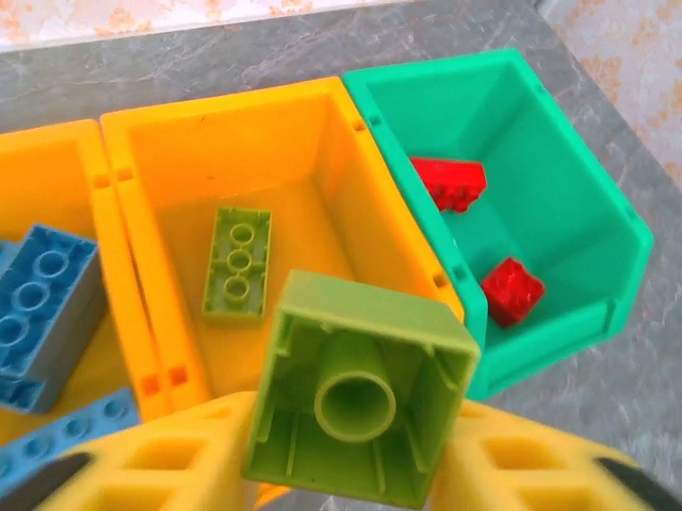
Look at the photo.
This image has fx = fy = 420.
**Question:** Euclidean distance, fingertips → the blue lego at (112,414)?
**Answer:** 14.5 cm

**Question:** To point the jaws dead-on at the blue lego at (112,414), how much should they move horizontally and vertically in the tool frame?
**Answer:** left: 10.4 cm; down: 7.5 cm

